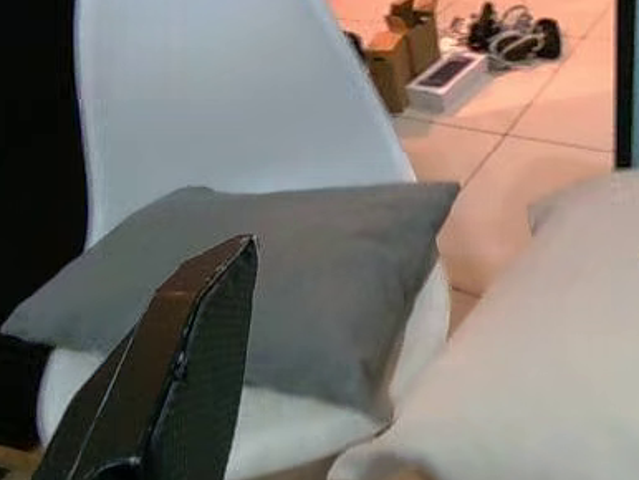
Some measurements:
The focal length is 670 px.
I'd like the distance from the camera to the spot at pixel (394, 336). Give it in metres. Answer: 0.616 m.
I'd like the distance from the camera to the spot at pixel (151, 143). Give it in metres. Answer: 0.869 m.
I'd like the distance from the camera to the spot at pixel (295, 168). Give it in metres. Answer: 0.859 m.
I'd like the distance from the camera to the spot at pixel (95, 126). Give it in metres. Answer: 0.846 m.
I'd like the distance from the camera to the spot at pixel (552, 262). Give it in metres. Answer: 0.509 m.
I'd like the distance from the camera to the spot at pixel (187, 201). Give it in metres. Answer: 0.831 m.
